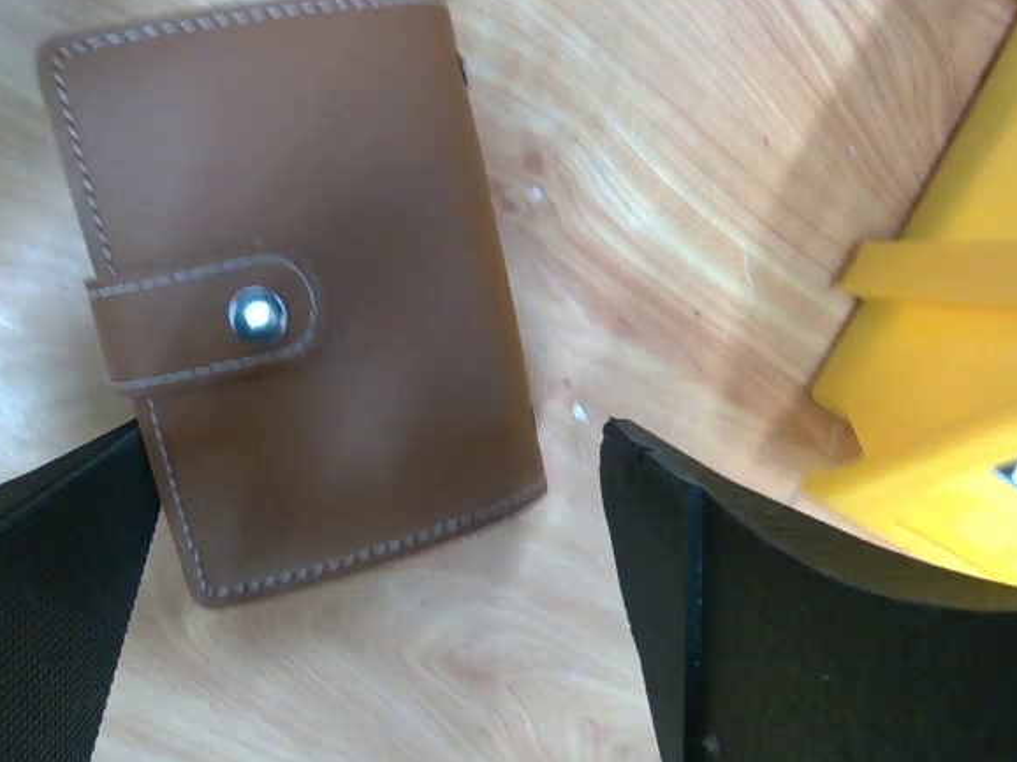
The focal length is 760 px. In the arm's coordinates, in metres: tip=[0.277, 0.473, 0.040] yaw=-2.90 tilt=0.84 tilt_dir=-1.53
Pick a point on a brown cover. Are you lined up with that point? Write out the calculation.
Brown cover: at (263, 124)
Going straight down, the gripper lands at: (383, 438)
Gap right in the image ~ -0.023 m
Gap up in the image ~ 0.056 m
Image right, in the arm's axes = (cos(yaw), sin(yaw)) = (cos(-2.90), sin(-2.90)) = (-0.971, -0.239)
Image up, in the arm's axes = (-sin(yaw), cos(yaw)) = (0.239, -0.971)
Move = gap right * image right + gap up * image up = -0.023 * (-0.971, -0.239) + 0.056 * (0.239, -0.971) = (0.036, -0.049) m
Target = tip + move = (0.277, 0.473) + (0.036, -0.049) = (0.313, 0.424) m
Distance to move = sqrt(0.036**2 + (-0.049)**2) = 0.061 m
Lined up (within 0.02 m)? 0.061 >= 0.02, so no
